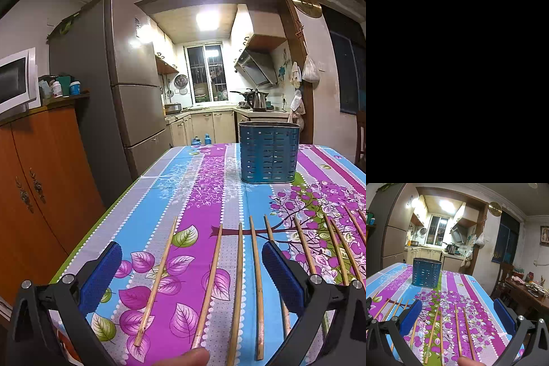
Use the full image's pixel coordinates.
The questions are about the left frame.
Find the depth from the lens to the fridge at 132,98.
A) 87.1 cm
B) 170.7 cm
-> A) 87.1 cm
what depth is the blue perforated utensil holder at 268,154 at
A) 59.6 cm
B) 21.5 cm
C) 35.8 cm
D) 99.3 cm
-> C) 35.8 cm
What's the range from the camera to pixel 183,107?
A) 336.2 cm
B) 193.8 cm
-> A) 336.2 cm
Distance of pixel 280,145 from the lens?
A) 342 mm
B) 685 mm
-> A) 342 mm
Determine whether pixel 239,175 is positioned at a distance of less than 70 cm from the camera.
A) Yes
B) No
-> A) Yes
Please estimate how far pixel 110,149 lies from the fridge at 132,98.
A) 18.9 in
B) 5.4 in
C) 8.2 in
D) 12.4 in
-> D) 12.4 in
